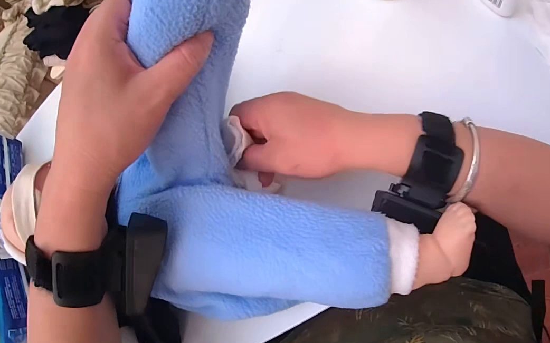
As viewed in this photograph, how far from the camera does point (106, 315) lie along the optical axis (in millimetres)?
186

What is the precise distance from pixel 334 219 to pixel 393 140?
70 millimetres

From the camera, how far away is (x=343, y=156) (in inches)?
8.86

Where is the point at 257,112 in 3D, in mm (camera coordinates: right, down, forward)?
(-13, -45, 246)

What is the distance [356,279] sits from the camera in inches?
7.30

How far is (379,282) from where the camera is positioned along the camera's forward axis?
0.606 feet

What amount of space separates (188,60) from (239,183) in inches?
5.26

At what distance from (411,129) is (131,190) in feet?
0.700

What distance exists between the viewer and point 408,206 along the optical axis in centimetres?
22.0

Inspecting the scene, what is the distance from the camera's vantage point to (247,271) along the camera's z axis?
20.1 cm

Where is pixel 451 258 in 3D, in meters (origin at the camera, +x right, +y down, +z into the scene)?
(0.118, 0.055, 0.190)

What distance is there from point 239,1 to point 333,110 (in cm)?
10.2

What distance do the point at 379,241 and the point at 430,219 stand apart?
54mm

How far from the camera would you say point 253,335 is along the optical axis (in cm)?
28.2

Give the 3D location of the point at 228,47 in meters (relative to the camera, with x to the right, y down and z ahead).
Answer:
(-0.031, -0.082, 0.202)

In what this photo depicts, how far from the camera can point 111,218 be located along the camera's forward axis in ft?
0.773

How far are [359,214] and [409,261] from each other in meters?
0.046

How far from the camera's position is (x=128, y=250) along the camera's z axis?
0.185 meters
